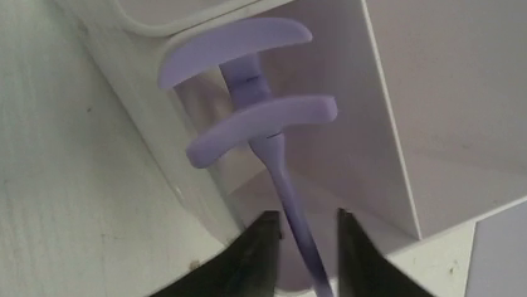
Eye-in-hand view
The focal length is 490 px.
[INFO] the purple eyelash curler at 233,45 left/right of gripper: left
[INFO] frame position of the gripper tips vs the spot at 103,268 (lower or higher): higher
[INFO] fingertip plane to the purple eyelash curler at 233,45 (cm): 1
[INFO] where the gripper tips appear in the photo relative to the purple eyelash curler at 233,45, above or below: below
